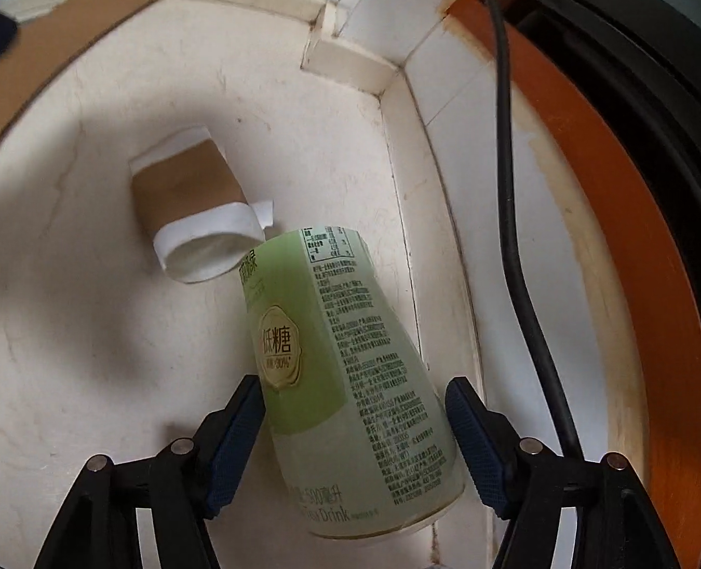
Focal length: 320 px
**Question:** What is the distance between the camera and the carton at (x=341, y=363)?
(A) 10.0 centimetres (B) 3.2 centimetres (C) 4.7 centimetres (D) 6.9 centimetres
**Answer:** (A)

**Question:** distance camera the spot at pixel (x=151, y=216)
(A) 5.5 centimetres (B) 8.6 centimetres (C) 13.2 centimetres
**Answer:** (C)

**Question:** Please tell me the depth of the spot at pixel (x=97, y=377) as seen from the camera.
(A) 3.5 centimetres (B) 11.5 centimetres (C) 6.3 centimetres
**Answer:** (B)

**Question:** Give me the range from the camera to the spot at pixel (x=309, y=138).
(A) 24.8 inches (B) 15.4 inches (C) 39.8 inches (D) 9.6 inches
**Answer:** (D)

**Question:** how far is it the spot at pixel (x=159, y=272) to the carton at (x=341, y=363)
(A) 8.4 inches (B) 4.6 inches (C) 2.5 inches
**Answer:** (B)

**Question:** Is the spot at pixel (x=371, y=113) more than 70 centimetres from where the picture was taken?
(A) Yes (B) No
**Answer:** (B)

